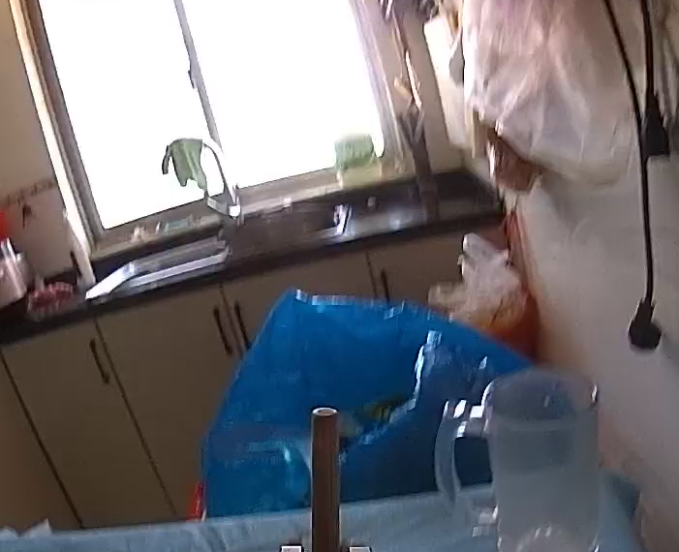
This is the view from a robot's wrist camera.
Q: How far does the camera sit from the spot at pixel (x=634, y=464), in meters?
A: 0.687m
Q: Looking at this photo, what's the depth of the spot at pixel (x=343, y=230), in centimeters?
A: 152.2cm
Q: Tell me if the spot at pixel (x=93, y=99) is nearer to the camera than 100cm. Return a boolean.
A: False
